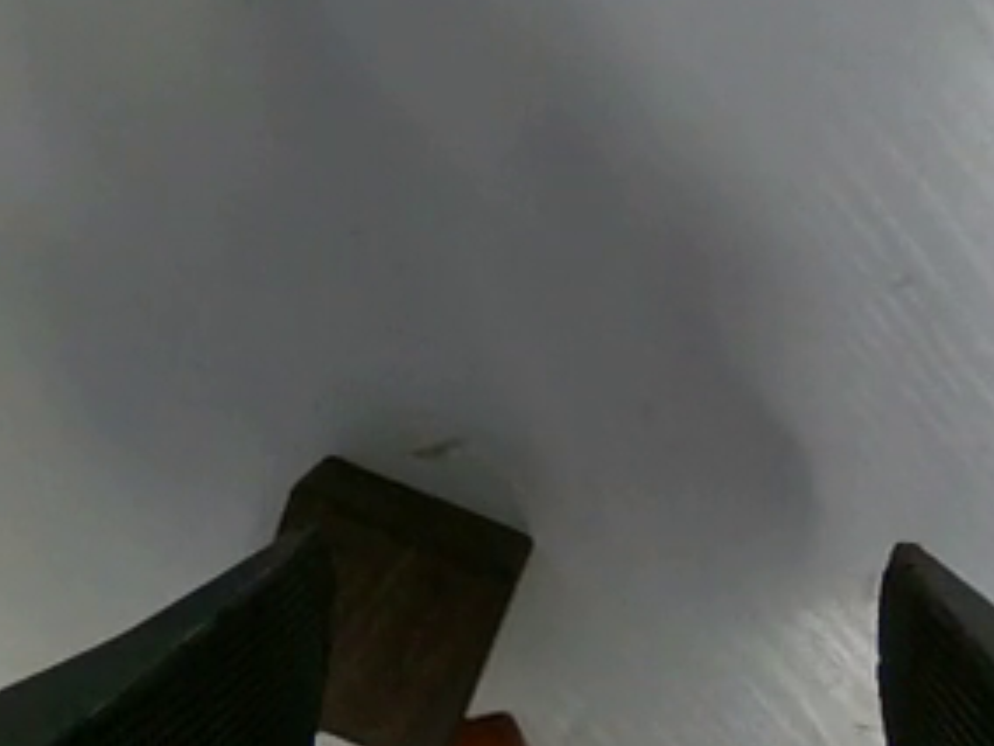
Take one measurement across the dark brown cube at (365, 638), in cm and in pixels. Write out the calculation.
True size ~ 3.2 cm
Edge pixels: (329, 734), (420, 496)
Apparent size = sqrt((420 - 329)**2 + (734 - 496)**2) = 255 px
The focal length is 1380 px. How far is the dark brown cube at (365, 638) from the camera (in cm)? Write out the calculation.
Distance = focal length * true size / apparent size = 1380 * 3.2 / 255 = 17.3 cm
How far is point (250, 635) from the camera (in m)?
0.122
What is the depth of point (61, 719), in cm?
9.3
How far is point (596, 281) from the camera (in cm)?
17.1
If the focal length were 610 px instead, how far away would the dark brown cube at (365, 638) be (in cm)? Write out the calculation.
Distance = focal length * true size / apparent size = 610 * 3.2 / 255 = 7.7 cm
